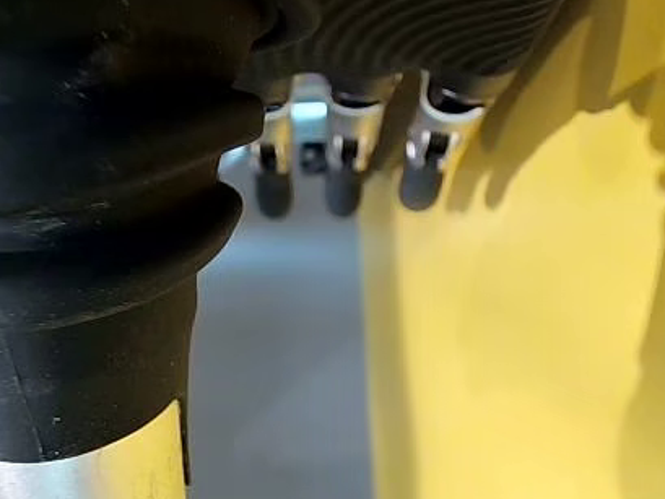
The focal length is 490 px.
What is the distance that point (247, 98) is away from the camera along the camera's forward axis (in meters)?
0.071

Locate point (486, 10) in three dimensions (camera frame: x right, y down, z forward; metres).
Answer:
(0.026, -0.041, 0.089)

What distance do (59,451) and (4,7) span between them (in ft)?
0.205

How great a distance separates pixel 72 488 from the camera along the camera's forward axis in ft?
0.247

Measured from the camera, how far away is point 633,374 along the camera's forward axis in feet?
0.392

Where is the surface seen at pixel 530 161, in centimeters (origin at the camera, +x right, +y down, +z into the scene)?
(6.1, -2.7, 16.4)

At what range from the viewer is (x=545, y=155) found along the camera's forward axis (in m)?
0.157

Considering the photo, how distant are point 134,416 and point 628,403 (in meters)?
0.110

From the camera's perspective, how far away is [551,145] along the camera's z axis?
15.3 cm

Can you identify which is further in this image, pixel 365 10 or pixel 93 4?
pixel 365 10

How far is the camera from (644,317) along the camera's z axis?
0.118 meters

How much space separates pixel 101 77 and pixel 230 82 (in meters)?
0.021

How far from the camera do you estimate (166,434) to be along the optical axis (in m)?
0.084

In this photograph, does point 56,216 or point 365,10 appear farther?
point 365,10

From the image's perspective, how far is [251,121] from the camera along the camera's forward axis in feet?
0.232

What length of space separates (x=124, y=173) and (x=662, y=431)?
0.389 ft

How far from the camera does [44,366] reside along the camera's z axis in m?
0.062

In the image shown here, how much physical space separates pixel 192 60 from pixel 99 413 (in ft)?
0.173

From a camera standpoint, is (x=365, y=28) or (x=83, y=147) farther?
(x=365, y=28)

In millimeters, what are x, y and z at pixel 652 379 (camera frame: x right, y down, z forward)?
(68, 28, 114)

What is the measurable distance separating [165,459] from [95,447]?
1.5 centimetres
